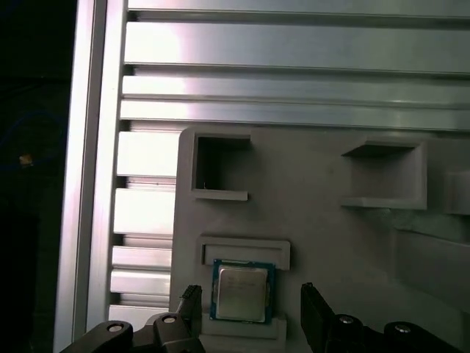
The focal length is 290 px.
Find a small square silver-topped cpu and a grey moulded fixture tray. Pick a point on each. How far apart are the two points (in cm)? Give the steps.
Small square silver-topped cpu: at (242, 287), depth ≈ 17.5 cm
Grey moulded fixture tray: at (387, 165), depth ≈ 17.9 cm
Offset across the image ≈ 11.6 cm
Depth offset = 17.9 - 17.5 = 0.4 cm
Distance = √(offset across the image² + depth offset²) = √(11.6² + 0.4²) = 11.6 cm
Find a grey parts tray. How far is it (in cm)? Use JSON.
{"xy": [309, 201], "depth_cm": 19.0}
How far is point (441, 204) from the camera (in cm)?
18.8
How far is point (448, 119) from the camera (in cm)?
19.8
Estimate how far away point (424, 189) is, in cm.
15.0
